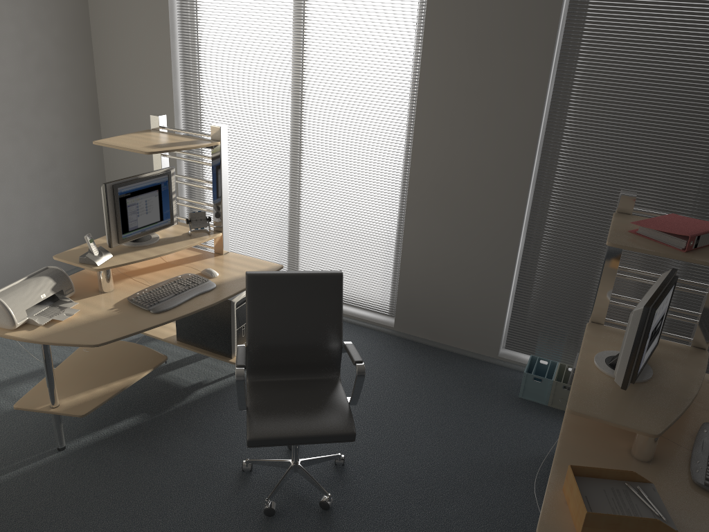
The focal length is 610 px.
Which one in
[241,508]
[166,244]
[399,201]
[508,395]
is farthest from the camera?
[399,201]

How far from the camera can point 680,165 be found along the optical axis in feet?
11.6

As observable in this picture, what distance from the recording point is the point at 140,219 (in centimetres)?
360

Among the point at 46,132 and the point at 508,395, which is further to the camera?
the point at 46,132

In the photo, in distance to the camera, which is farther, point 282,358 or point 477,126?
point 477,126

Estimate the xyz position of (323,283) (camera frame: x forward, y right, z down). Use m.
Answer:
(3.08, -0.15, 0.09)

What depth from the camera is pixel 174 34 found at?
4.66 meters

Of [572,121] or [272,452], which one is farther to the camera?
[572,121]

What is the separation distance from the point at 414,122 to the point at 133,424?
2615 millimetres

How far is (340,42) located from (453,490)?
299 cm

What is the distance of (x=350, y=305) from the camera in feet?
15.9

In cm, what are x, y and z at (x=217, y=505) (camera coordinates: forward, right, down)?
(301, -67, 117)

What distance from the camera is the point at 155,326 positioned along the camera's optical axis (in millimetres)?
3123

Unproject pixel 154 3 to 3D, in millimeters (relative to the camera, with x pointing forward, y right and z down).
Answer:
(4586, -1492, -1963)

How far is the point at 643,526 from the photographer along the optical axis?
1.98 m

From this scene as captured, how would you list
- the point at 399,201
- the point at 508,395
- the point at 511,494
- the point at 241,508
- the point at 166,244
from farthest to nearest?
the point at 399,201, the point at 508,395, the point at 166,244, the point at 511,494, the point at 241,508

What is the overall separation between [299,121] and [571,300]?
2.29m

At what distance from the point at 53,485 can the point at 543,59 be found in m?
3.51

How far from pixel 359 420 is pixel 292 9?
277 centimetres

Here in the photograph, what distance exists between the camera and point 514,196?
3.93 meters

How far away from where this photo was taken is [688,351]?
9.51 ft

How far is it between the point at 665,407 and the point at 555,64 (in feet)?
7.13

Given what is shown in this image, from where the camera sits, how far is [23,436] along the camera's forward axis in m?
3.37
